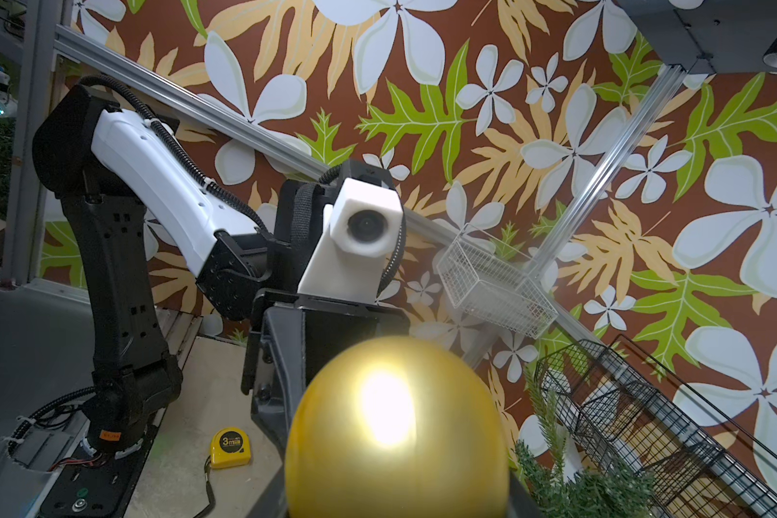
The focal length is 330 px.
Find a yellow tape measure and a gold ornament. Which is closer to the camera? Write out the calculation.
Yellow tape measure: at (232, 442), depth ~ 52.1 cm
Gold ornament: at (397, 466), depth ~ 6.5 cm
Compare the depths: 6.5 < 52.1
Closer to the camera: gold ornament
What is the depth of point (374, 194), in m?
0.176
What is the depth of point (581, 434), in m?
0.549
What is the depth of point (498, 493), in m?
0.069
